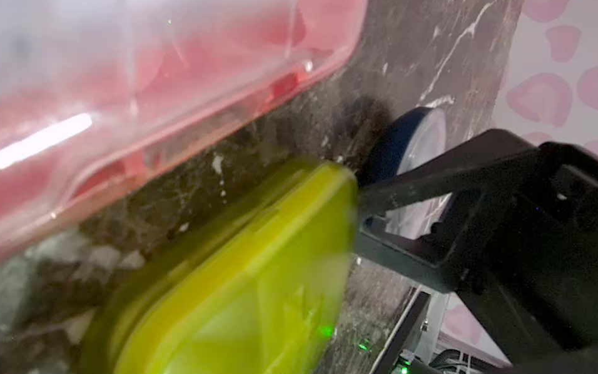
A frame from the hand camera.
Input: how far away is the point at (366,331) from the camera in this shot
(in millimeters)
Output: 316
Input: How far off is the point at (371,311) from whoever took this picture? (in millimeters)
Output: 308
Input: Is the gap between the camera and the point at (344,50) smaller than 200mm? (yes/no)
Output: yes
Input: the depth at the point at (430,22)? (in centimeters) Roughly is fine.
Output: 23
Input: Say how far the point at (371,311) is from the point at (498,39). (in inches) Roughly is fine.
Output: 10
